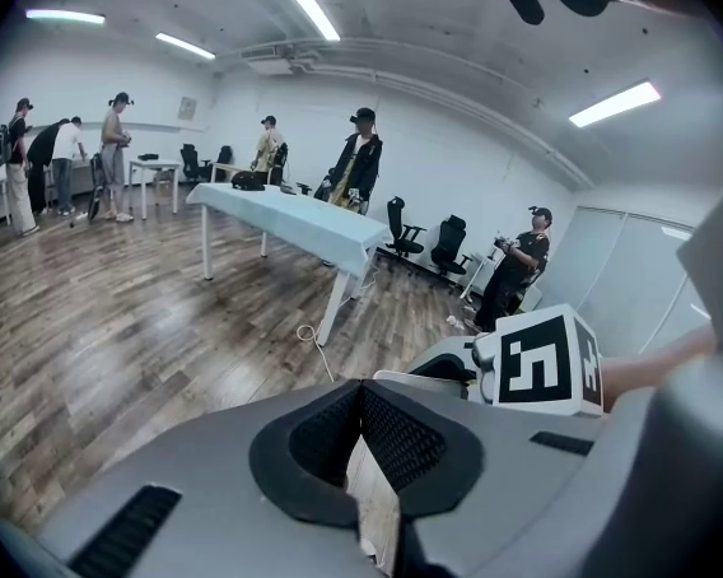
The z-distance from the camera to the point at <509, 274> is 178.6 centimeters.
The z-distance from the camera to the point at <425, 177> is 284.6 centimeters.
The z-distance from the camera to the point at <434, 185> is 285.8 centimeters.
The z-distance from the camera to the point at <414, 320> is 191.0 centimeters.
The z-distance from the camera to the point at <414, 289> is 258.0 centimeters.
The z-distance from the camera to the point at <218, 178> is 325.0 centimeters.
